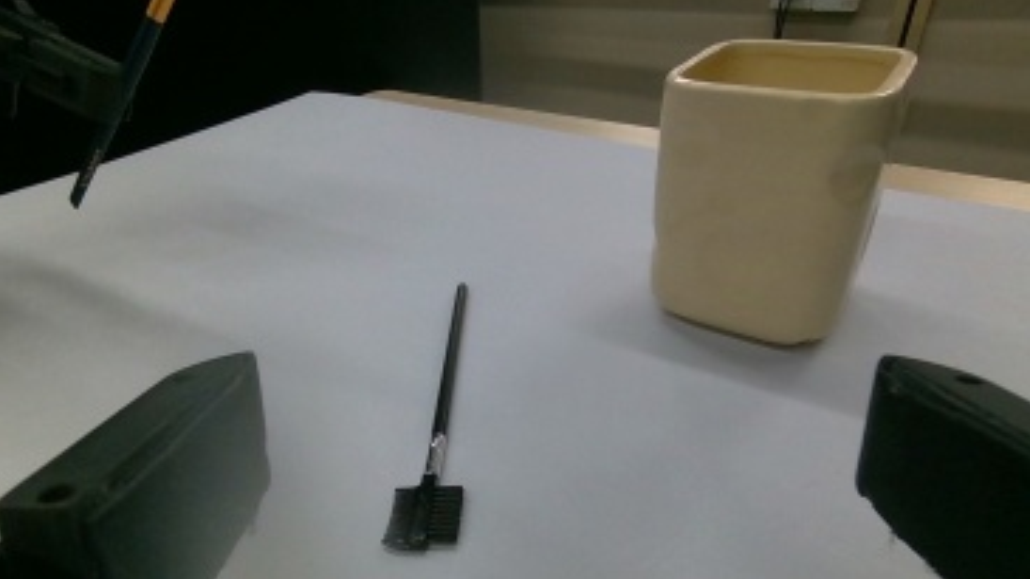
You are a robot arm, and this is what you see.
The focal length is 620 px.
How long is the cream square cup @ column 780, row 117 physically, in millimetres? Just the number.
130
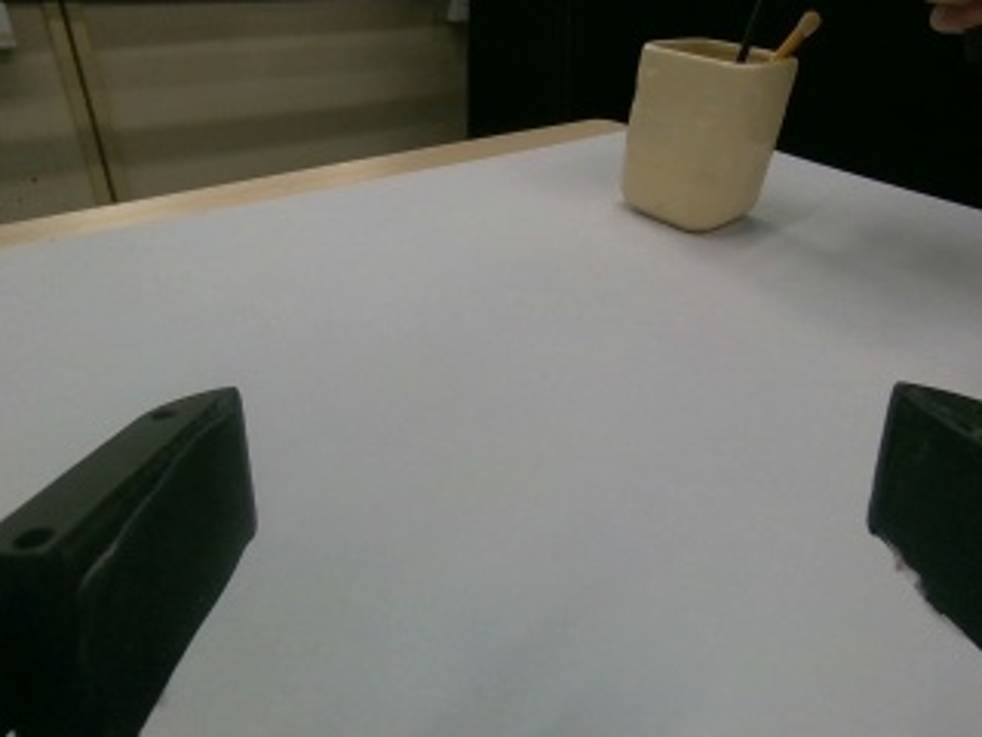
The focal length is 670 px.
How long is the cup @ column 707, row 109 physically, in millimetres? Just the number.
136
